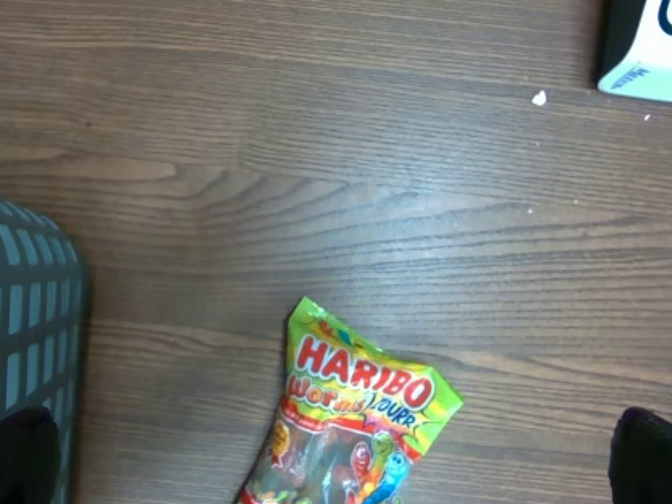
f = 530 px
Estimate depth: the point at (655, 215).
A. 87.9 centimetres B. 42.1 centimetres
B.
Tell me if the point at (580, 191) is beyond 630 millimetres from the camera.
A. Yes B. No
B.
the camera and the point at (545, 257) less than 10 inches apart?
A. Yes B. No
B.
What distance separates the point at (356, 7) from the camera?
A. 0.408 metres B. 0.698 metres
A.
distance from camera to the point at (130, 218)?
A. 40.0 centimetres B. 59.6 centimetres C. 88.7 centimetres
A.
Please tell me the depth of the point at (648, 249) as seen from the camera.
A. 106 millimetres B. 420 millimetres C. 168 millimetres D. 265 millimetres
B.
